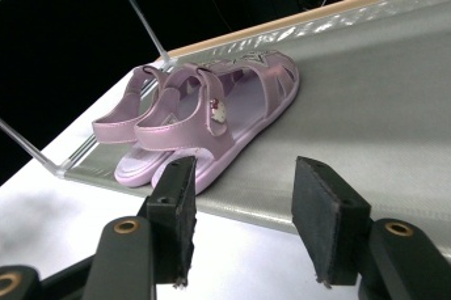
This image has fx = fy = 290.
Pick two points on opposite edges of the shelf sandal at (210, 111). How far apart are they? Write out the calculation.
Physical span ≈ 8.3 cm
Edge pixels: (173, 73), (244, 146)
Apparent span = sqrt((244 - 173)^2 + (146 - 73)^2) = 102 px
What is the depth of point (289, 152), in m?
0.202
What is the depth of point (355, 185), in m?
0.157
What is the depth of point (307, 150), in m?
0.195
